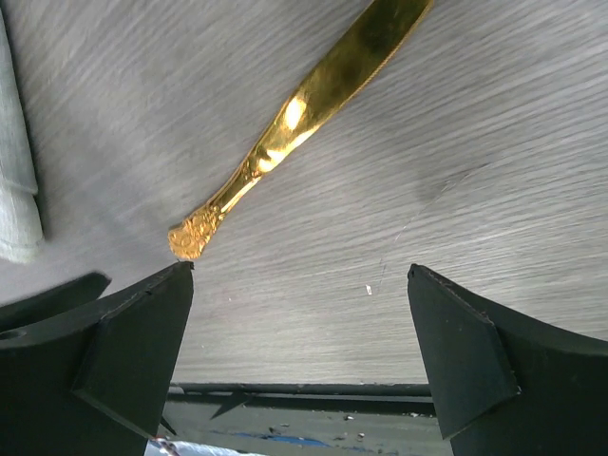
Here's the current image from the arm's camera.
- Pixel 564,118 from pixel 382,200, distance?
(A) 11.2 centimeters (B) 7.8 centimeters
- B
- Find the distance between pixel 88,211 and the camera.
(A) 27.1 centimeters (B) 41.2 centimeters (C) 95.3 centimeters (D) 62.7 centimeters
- A
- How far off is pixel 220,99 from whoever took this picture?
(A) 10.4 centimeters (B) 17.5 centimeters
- B
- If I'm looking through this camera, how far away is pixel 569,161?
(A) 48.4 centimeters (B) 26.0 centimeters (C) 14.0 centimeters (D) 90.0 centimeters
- C
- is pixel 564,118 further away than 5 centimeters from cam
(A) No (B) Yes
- B
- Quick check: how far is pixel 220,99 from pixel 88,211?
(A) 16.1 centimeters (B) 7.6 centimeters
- A
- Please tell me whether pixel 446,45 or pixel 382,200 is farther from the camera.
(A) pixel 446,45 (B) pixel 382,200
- B
